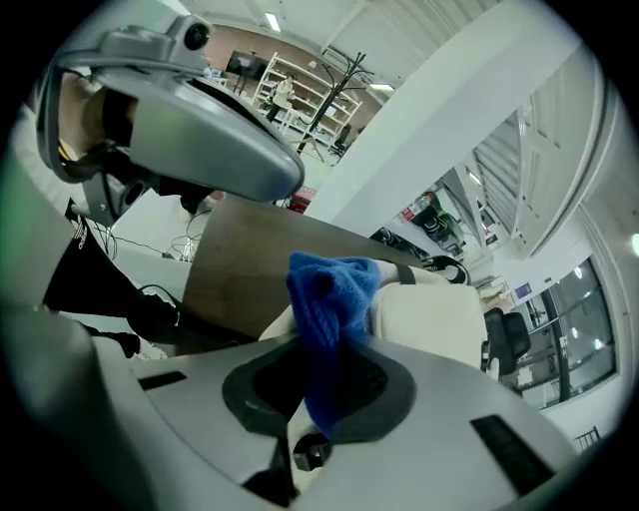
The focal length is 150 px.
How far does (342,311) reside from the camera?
87mm

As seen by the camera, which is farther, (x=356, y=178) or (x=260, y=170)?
(x=356, y=178)

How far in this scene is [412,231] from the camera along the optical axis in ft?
3.009

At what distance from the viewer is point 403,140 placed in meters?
0.301

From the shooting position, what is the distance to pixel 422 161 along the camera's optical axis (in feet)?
1.140

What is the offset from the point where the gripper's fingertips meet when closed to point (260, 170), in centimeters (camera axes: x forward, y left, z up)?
(-4.8, 2.1, 9.1)

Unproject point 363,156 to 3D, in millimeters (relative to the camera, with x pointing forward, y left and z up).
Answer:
(434, -132, 332)

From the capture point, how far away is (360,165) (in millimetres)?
440

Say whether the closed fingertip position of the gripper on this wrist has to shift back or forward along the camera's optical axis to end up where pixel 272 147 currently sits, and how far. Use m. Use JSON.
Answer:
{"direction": "back", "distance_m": 0.051}

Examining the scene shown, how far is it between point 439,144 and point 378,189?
0.745ft

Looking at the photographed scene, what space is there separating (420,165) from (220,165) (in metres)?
0.509

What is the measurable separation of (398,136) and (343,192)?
0.247m

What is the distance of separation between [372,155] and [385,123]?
0.125 m

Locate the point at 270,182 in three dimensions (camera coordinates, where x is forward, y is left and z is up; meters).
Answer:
(0.064, 0.025, 0.035)

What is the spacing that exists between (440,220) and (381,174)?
1011 mm

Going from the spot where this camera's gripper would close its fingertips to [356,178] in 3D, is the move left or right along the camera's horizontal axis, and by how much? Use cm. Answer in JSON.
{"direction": "right", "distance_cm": 11.4}

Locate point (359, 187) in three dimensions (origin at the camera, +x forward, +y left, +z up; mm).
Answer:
(426, -109, 211)

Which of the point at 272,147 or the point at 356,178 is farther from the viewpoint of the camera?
the point at 356,178

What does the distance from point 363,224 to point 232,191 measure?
55.2cm

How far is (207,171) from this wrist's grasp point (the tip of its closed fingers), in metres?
0.115

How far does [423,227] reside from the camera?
1112 mm

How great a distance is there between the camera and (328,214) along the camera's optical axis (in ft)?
1.821

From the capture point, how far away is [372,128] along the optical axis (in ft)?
1.360

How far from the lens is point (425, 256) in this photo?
1.517m

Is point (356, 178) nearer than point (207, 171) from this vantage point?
No
